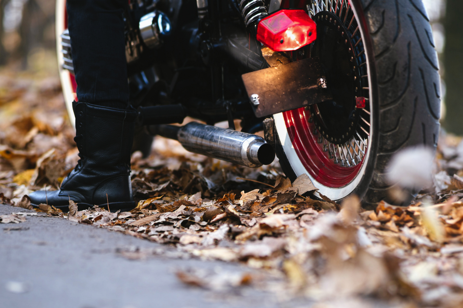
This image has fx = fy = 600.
For the log: distance between the tail light lens at (286, 30) and the white rim at (297, 160)?
A: 0.2m B: 0.6m C: 0.4m D: 1.0m
-> C: 0.4m
For the log: distance between the black boot at (97, 161) and the exhaust pipe at (220, 143)?
A: 0.2m B: 0.6m C: 0.1m D: 0.3m
-> D: 0.3m
For the log: distance between pixel (412, 127) and the red wheel rim at (315, 152)?
A: 3.9m B: 0.8m C: 1.8m D: 0.4m
-> D: 0.4m
For the log: distance between pixel (331, 171) and pixel (106, 64)?
A: 0.4m B: 1.0m C: 0.6m D: 0.2m
-> C: 0.6m
In this picture, how far from the camera is the rusty metal plate?
A: 1.0m B: 0.4m C: 0.6m D: 1.4m
-> D: 1.4m
Which is the far one, the tail light lens or the black boot at (97, 161)?
A: the black boot B: the tail light lens
-> A: the black boot
Of pixel (412, 127) and the exhaust pipe, which has the smaller depth?
A: the exhaust pipe B: pixel (412, 127)
-> B: pixel (412, 127)
